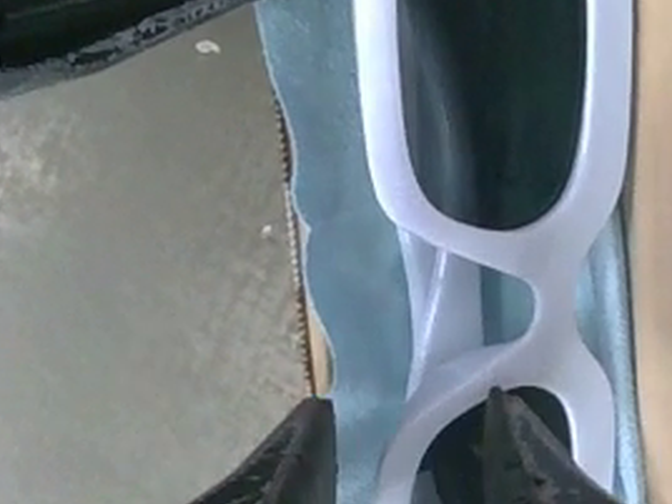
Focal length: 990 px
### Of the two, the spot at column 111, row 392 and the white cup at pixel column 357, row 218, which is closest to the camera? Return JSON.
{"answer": null}

### Locate a light blue cloth with one point. Return JSON.
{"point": [334, 249]}

